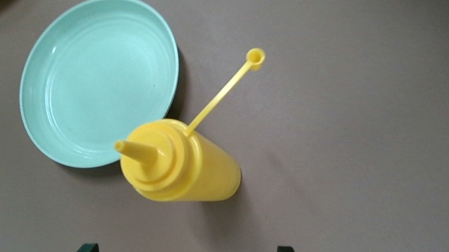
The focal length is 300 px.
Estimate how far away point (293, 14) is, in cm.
31.5
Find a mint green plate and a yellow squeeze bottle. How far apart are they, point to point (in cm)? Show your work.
Mint green plate: pixel (101, 70), depth ≈ 35.6 cm
Yellow squeeze bottle: pixel (169, 162), depth ≈ 15.3 cm
Gap across the image ≈ 14.4 cm
Depth gap = 35.6 − 15.3 = 20.3 cm
Total distance = √(gap across the image² + depth gap²) = √(14.4² + 20.3²) = 24.9 cm
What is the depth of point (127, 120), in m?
0.333
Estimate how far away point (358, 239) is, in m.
0.262
